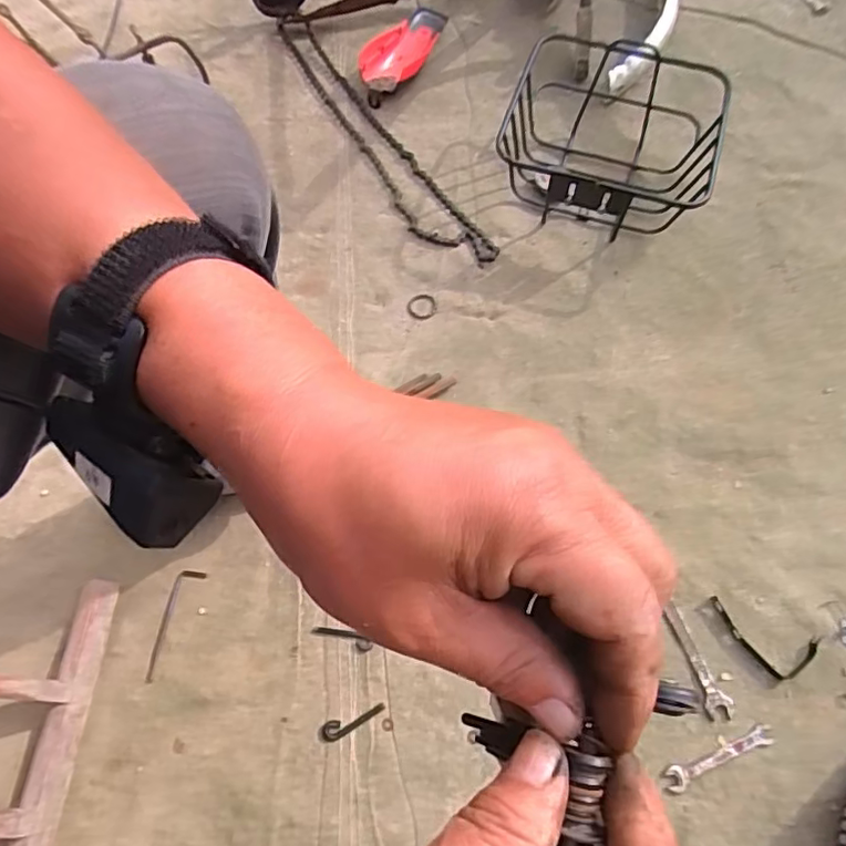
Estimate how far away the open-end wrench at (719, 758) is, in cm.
60.6
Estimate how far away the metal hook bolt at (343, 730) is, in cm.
62.1
